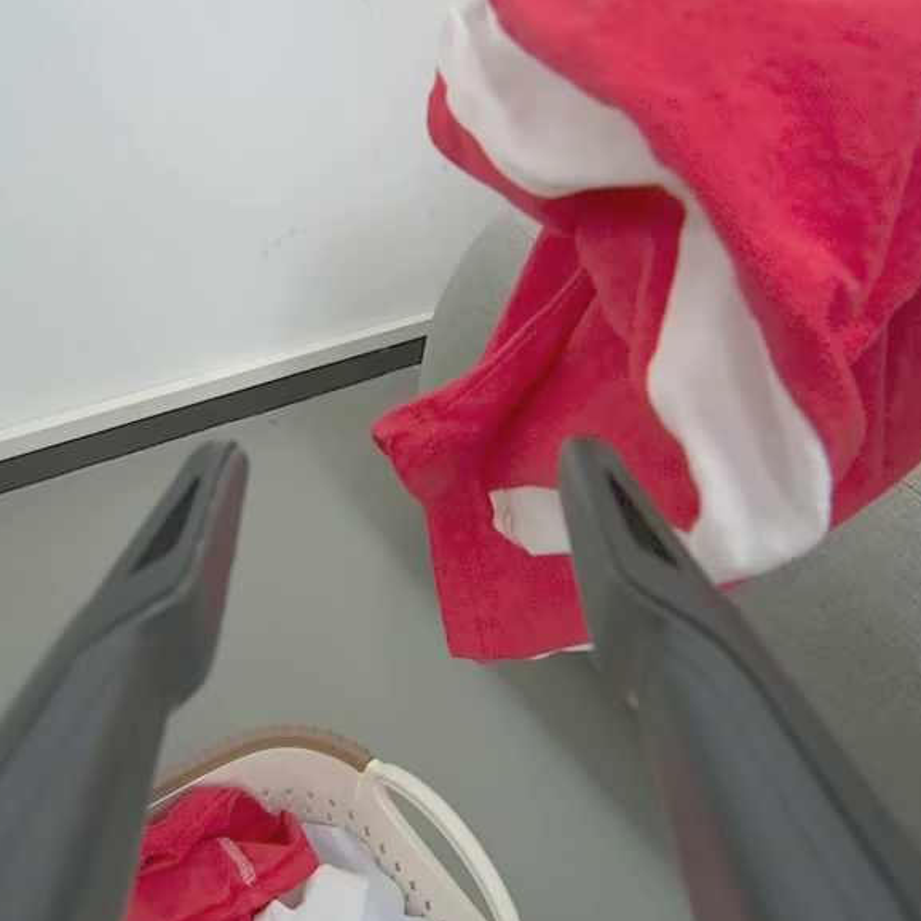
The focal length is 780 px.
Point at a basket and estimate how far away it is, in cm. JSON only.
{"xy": [315, 778], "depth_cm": 44.7}
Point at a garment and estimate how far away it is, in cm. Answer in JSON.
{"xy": [790, 184], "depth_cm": 12.4}
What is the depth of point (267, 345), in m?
0.84
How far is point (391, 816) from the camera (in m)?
0.42
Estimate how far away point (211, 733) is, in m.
0.58
